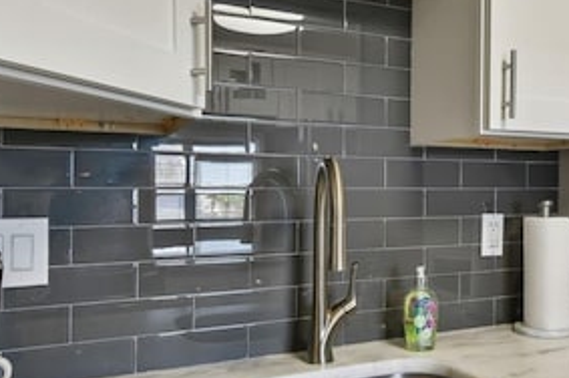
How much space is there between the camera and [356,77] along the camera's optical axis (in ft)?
4.78

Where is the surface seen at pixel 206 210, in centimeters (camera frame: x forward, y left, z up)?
(133, 16, -5)

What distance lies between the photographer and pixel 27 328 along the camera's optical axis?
1198mm

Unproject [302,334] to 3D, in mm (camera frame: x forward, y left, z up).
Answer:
(1386, -47, -335)

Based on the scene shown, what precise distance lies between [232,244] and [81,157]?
13.3 inches

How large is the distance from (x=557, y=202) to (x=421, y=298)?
598mm

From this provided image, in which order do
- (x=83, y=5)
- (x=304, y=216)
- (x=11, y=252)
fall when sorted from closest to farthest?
(x=83, y=5), (x=11, y=252), (x=304, y=216)

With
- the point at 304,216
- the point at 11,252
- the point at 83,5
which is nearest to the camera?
the point at 83,5

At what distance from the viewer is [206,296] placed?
132 centimetres

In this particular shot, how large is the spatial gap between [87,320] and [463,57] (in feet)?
3.07

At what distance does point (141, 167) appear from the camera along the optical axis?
4.22ft

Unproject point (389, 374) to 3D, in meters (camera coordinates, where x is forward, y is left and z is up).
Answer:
(1.29, -0.23, -0.41)

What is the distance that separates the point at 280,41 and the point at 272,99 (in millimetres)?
133

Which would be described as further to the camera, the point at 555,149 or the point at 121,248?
the point at 555,149

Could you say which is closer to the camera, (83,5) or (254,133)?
(83,5)

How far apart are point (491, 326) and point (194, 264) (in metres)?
0.80

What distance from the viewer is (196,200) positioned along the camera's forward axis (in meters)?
1.32

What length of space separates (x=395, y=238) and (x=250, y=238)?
36 cm

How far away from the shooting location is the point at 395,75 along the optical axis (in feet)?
4.89

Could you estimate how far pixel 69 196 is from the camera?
1235 millimetres

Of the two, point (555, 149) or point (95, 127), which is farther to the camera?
point (555, 149)

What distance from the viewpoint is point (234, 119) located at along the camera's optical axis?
1358mm

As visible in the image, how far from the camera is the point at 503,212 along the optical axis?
62.5 inches
